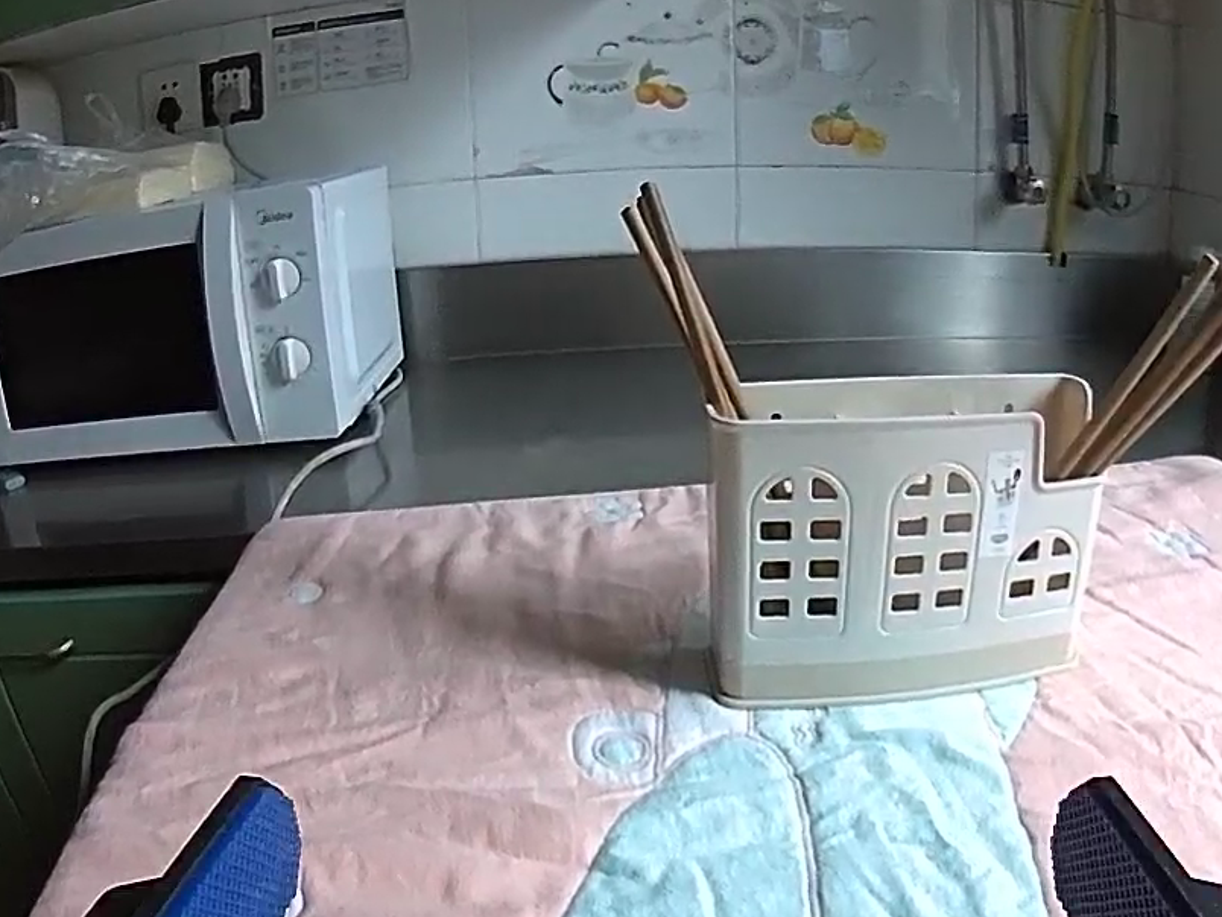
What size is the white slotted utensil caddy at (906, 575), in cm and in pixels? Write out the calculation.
Physical span ≈ 15.5 cm
Opposite edges: (902, 378), (910, 695)
Span in the image = sqrt((910 - 902)^2 + (695 - 378)^2) = 317 px
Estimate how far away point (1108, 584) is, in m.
0.539
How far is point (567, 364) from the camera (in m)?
1.114
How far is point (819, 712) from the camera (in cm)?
43.9
